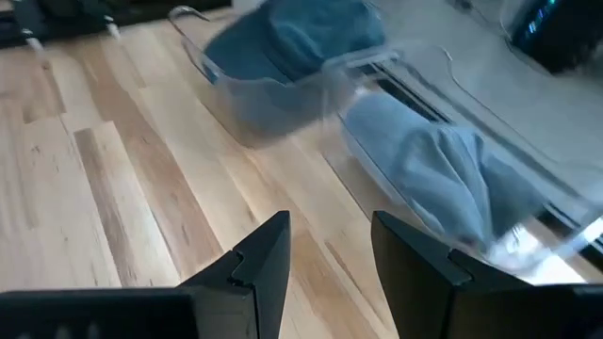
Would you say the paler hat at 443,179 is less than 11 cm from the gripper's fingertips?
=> no
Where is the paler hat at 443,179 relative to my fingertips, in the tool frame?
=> right 11.2 cm, down 4.9 cm, forward 15.9 cm
